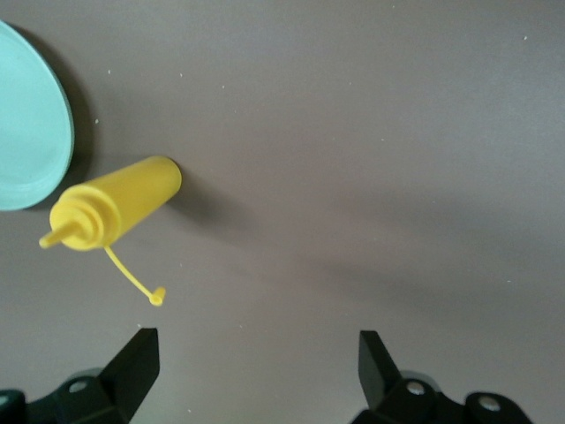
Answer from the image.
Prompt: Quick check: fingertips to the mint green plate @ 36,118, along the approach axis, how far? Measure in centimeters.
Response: ~21.1 cm

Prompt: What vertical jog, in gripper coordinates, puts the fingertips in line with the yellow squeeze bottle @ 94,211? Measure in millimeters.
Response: 53 mm up

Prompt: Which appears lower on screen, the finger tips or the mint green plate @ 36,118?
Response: The finger tips

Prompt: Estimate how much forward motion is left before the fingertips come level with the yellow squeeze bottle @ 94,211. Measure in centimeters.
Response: ~7.3 cm

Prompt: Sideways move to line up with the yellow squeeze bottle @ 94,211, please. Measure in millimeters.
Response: 117 mm left

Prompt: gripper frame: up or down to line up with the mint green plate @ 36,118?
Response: Up

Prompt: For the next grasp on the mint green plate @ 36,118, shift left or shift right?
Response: Left

